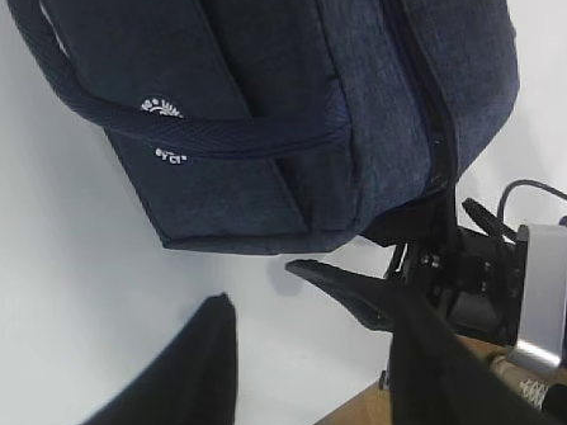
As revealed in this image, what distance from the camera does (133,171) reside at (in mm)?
341

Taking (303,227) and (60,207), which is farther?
(60,207)

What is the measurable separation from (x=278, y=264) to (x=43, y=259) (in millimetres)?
146

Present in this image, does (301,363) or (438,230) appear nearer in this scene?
(438,230)

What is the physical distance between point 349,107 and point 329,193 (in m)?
0.034

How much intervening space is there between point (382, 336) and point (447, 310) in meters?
0.166

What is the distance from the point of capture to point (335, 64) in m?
0.202

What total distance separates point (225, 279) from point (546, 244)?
0.189 metres

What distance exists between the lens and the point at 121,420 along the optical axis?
0.078m

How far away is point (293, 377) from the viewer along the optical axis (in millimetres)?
426

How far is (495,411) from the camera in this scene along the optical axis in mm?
80

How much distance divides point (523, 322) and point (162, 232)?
0.194 metres

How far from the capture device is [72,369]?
1.132 ft

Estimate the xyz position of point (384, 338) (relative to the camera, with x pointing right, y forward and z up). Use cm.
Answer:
(7.6, 47.1, -9.4)

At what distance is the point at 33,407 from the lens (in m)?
0.335

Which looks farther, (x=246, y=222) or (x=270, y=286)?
(x=270, y=286)

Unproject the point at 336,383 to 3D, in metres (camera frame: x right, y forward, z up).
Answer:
(0.038, 0.447, -0.120)

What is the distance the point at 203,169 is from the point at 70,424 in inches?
6.63

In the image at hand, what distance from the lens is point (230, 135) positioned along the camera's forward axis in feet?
0.719

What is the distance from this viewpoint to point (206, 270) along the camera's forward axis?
1.264 ft

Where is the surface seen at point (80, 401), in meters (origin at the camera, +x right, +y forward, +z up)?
(-0.109, 0.349, -0.101)
